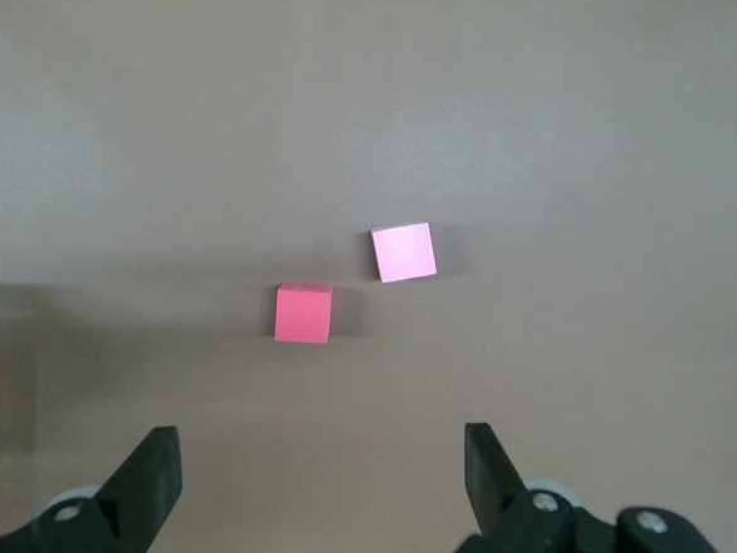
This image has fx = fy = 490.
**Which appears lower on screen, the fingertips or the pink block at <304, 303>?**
the fingertips

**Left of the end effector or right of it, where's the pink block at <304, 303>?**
left

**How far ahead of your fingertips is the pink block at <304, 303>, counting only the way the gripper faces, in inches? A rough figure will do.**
roughly 15in

